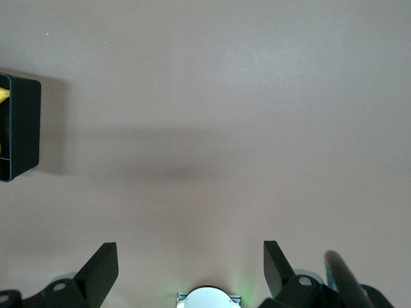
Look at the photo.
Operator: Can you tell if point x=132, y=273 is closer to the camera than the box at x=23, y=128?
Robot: no
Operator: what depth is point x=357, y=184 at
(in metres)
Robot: roughly 0.622 metres
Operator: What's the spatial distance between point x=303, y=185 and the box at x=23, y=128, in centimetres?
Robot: roughly 68.8 centimetres
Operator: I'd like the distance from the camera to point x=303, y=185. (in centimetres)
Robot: roughly 63.1 centimetres
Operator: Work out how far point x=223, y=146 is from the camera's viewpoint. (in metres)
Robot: roughly 0.619 metres
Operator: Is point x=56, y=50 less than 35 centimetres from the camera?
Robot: no
